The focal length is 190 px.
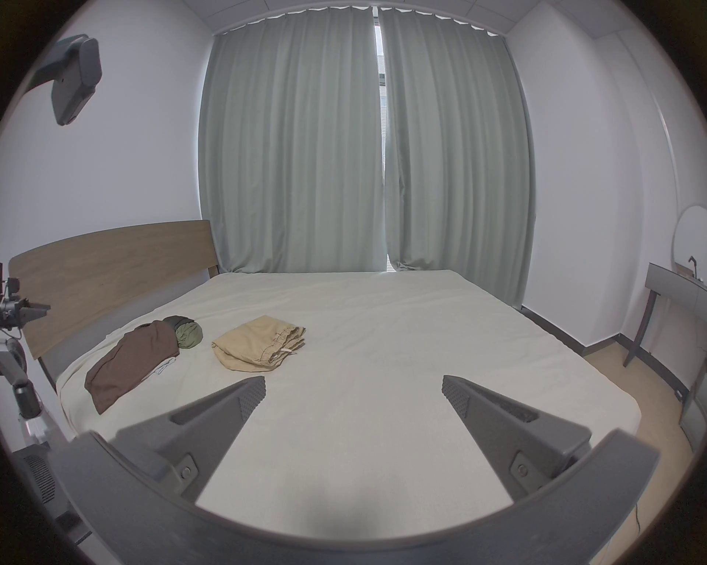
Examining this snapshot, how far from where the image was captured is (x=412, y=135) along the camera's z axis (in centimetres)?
111.0

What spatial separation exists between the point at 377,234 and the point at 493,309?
927 mm

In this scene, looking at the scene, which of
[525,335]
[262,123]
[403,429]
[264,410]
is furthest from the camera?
[262,123]

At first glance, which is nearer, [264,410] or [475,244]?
[264,410]

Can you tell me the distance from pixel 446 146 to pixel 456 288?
105.4 cm

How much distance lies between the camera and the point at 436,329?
2.143ft

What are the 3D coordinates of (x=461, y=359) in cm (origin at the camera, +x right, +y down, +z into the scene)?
(31.8, 22.1, 48.6)

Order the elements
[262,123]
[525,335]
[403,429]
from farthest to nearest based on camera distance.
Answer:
[262,123], [525,335], [403,429]

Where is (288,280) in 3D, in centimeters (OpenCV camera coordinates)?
(-43.3, -1.5, 125.8)

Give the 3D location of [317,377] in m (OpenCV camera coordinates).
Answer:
(-0.089, 0.241, 0.452)

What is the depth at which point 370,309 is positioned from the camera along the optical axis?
831mm

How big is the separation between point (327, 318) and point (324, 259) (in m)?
0.809

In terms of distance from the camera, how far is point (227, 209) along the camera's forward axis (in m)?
1.322

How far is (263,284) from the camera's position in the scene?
1.182m

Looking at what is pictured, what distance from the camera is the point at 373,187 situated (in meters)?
1.280

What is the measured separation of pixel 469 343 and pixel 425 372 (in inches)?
8.72

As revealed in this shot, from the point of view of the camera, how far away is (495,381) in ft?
1.265

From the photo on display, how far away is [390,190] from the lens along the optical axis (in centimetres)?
128.7

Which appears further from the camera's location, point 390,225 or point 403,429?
point 390,225

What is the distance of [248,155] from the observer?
118.8cm

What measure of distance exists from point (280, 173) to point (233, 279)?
2.883ft

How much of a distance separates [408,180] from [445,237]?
1.745 feet

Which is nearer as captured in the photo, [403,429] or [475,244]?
[403,429]
